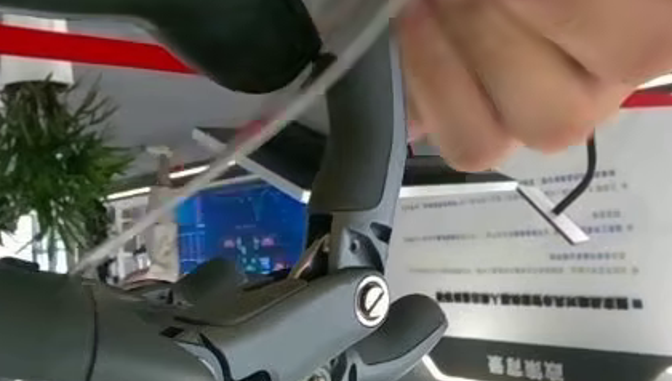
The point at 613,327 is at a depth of 4.34 metres.
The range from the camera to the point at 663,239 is 4.15 metres.
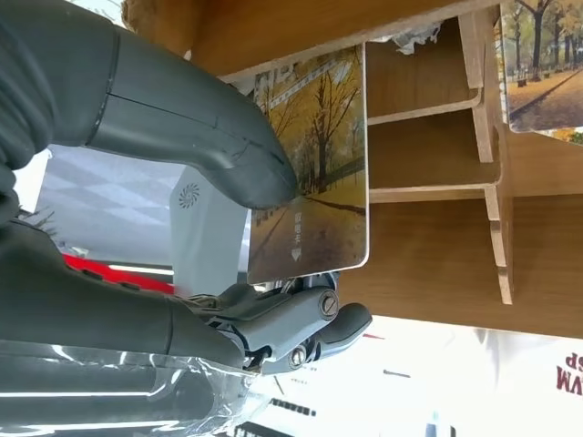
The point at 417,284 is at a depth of 0.18 metres.
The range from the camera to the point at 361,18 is 0.10 metres.
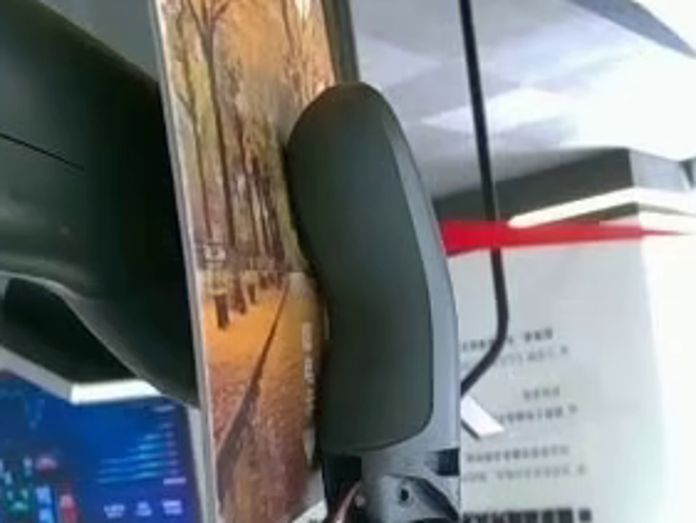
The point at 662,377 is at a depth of 4.35 metres.
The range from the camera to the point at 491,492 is 4.82 metres.
